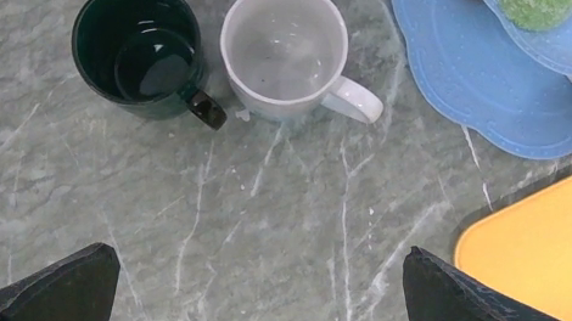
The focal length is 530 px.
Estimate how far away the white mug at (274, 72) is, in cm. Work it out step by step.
True span ≈ 8.8 cm
Endpoints: (235, 91), (347, 39)
Span in the image = √((347 - 235)² + (91 - 39)²) = 123 px
Depth = focal length × true span / span in the image = 530 × 8.8 / 123 = 37.9 cm
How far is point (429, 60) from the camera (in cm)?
44.6
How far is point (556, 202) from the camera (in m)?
0.452
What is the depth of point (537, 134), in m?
0.447
